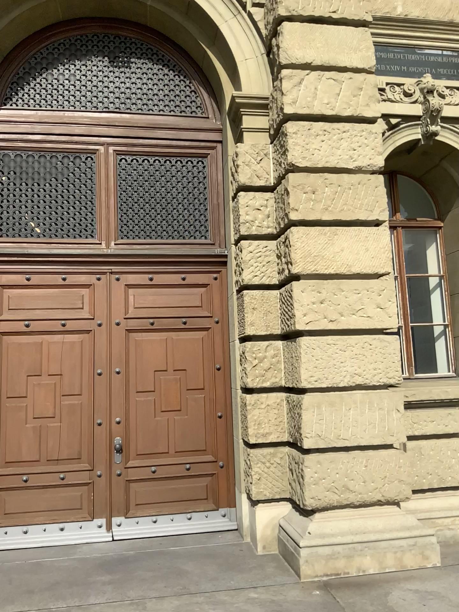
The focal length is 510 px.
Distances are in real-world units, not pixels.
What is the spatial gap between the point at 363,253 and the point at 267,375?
1468 mm

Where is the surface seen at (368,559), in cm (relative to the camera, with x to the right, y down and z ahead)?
(114, 213, 416)

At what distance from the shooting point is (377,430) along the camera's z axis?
14.6 feet

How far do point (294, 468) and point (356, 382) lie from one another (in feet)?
3.36

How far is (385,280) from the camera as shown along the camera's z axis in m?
4.60

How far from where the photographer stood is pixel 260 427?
4957 millimetres

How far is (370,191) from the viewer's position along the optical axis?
4.71 metres

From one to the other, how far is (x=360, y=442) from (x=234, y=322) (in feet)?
5.21

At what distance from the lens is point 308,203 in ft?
16.0

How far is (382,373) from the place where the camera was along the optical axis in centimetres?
452

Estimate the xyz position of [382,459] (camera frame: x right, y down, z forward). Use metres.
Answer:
(1.35, 1.40, 4.45)

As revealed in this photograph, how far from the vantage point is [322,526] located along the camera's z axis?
4.18 metres

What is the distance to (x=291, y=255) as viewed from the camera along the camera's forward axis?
473 cm

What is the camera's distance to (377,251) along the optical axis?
462cm

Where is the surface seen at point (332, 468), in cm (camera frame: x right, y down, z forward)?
(89, 144, 434)
